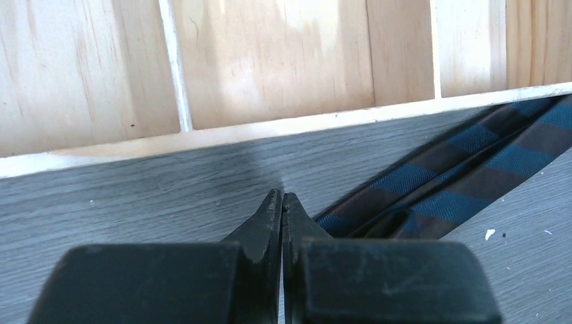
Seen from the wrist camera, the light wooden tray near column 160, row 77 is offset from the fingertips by 56 millimetres left.
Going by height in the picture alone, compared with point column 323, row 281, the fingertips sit higher.
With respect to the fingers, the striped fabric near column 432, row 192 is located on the right.
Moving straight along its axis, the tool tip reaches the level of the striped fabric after 23 millimetres.
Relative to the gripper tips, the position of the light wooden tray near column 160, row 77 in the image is higher.
